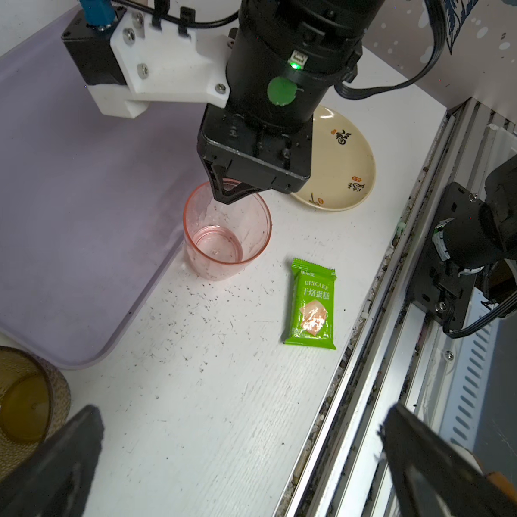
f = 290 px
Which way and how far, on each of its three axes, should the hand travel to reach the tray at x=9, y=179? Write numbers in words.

left twenty-two centimetres, up two centimetres, forward twenty-two centimetres

